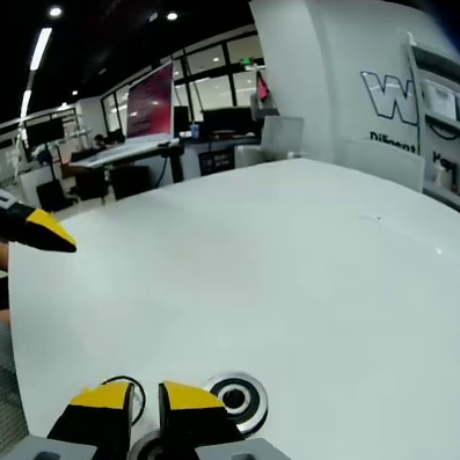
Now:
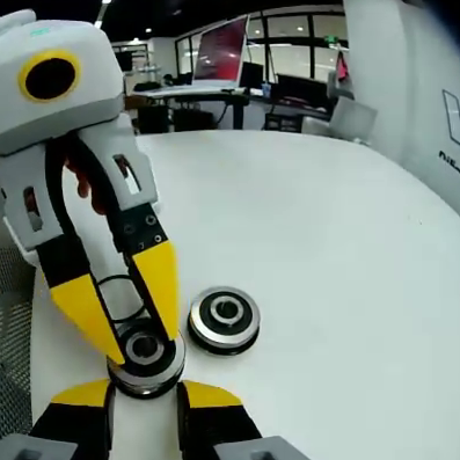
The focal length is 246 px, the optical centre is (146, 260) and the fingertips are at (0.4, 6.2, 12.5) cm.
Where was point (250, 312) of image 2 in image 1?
[257, 395]
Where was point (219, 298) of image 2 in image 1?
[225, 388]
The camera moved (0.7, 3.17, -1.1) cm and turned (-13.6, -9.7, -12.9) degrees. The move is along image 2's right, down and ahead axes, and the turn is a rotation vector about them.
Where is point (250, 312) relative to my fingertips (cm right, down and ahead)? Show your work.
Same point in image 1: (257, 395)
Lens distortion: too large to triangulate
Depth ≈ 13.3 cm
Right of the camera ≈ 6.1 cm
Down from the camera ≈ 3.0 cm
Offset = (right, down, depth) - fingertips = (6.1, 3.0, 13.3) - (0.4, 6.2, 12.5) = (5.7, -3.2, 0.8) cm
Is that point where the fingertips would close? no
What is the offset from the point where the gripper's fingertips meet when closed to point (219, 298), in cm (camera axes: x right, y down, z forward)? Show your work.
Same point in image 1: (225, 388)
Lens distortion: too large to triangulate
Depth ≈ 14.0 cm
Right of the camera ≈ 4.3 cm
Down from the camera ≈ 2.2 cm
Offset = (right, down, depth) - fingertips = (4.3, 2.2, 14.0) - (0.4, 6.2, 12.5) = (3.9, -4.0, 1.5) cm
Is that point where the fingertips would close? no
